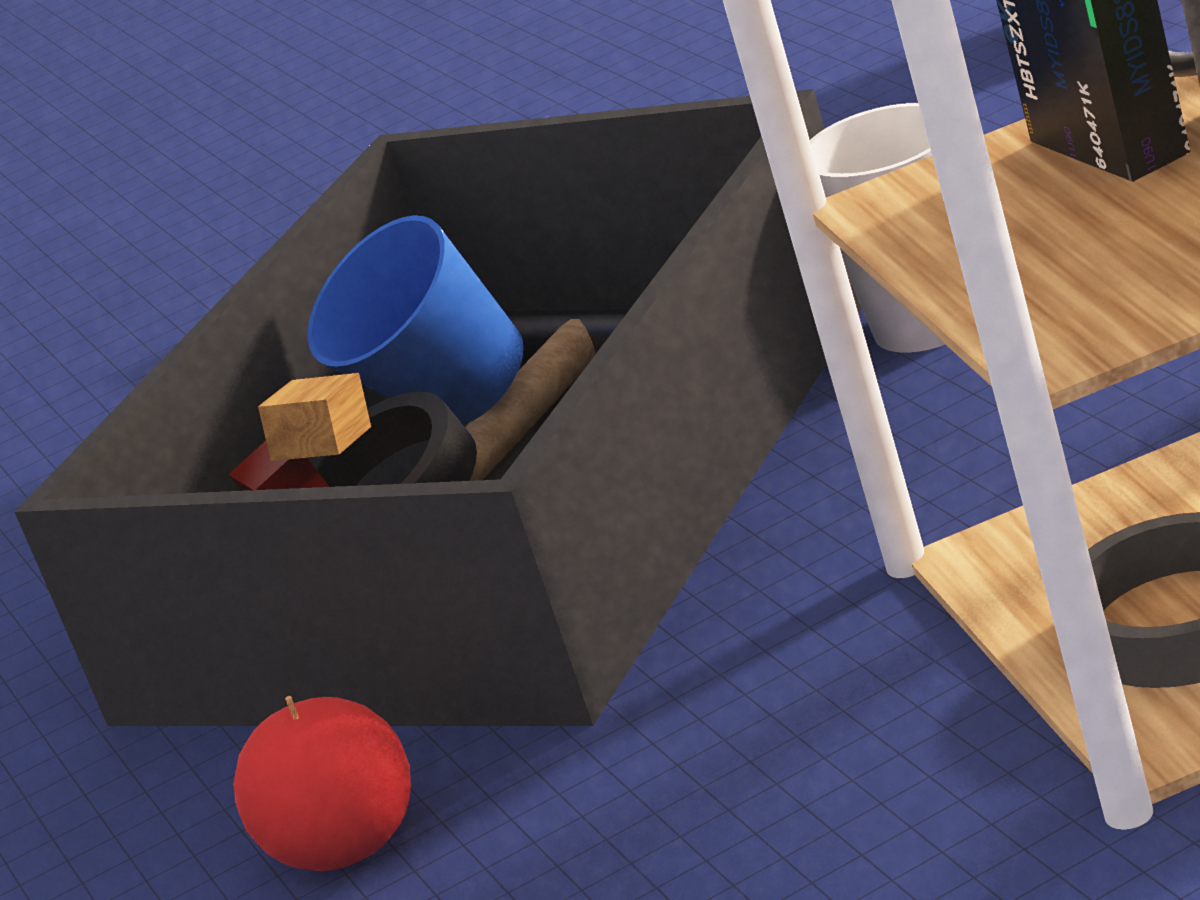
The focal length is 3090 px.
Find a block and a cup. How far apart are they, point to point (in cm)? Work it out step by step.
Block: at (314, 417), depth ~ 142.6 cm
Cup: at (437, 339), depth ~ 151.5 cm
Offset in the image plane ~ 6.5 cm
Depth offset = 151.5 - 142.6 = 8.9 cm
Straight-line distance = sqrt(offset in the image plane**2 + depth offset**2) = sqrt(6.5**2 + 8.9**2) = 11.0 cm
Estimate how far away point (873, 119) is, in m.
1.557
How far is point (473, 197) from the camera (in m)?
1.674
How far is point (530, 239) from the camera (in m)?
1.675
